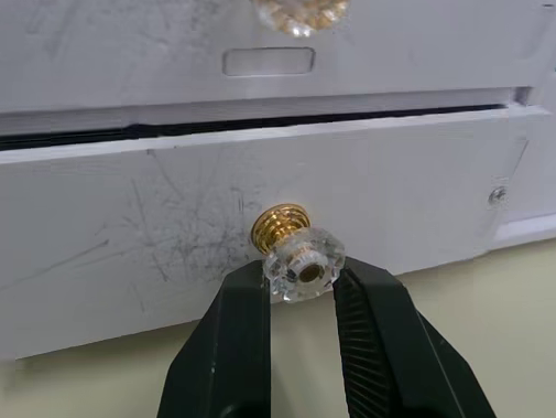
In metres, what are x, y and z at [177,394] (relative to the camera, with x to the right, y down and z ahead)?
(-0.014, 0.026, 0.059)

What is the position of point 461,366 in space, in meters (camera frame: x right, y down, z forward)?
(0.027, 0.023, 0.064)

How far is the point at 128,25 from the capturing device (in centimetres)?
7.2

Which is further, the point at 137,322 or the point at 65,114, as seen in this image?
the point at 137,322

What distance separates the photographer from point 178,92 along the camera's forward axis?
8.1 cm

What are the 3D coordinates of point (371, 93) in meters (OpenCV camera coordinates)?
(0.020, -0.025, 0.094)

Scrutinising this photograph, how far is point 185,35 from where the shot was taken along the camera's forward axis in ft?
0.250

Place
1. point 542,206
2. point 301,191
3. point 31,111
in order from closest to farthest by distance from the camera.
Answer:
point 31,111 → point 301,191 → point 542,206

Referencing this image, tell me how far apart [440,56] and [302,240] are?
1.99 inches

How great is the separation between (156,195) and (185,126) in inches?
0.57

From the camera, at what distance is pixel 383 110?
0.333ft

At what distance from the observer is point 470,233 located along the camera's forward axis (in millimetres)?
128

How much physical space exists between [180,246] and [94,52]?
0.041 meters

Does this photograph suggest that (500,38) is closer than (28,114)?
No

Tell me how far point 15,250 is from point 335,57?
0.073 meters

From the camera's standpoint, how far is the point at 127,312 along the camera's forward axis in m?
0.100

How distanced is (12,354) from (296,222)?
0.072 metres

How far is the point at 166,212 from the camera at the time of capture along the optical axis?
0.086m

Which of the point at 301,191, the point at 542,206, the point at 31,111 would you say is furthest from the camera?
the point at 542,206

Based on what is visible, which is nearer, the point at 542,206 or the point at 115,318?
the point at 115,318

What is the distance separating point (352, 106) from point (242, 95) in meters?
0.026

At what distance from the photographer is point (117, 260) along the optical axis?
0.091 meters

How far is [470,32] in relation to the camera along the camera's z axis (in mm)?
96
